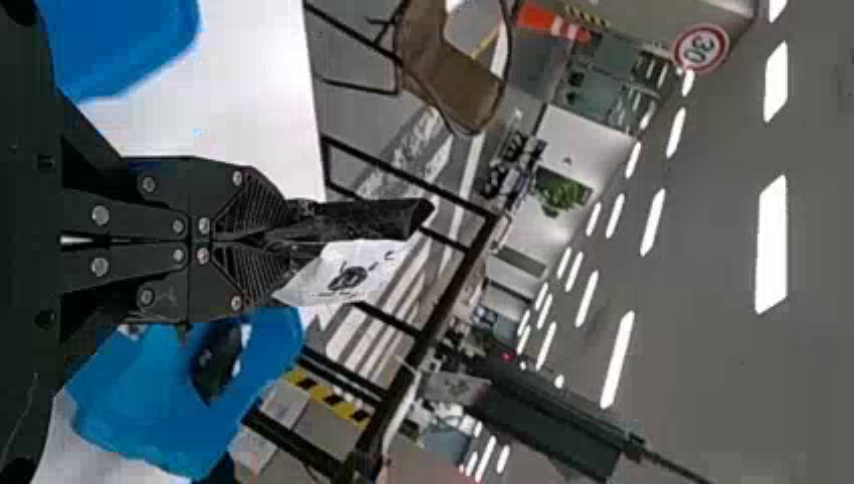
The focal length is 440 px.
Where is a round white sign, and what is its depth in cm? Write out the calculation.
Pixel: (701, 45)
Edge pixels: (686, 33), (718, 64)
Span in pixels = sqrt((718 - 686)**2 + (64 - 33)**2) = 45 px
Real span ~ 43.6 cm
Distance = focal length * real span / span in pixels = 440 * 43.6 / 45 = 426.3 cm
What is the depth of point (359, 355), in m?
4.962
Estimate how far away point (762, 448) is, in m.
2.419
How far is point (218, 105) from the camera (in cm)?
42.7
